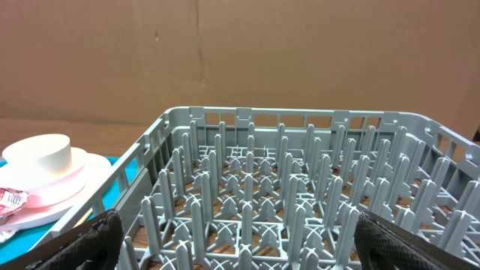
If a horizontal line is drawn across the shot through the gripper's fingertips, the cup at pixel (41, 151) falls above it.
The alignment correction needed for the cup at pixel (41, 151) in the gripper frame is 27.7 cm to the left and 9.1 cm down.
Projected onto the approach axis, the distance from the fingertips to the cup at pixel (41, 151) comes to 22.4 cm.
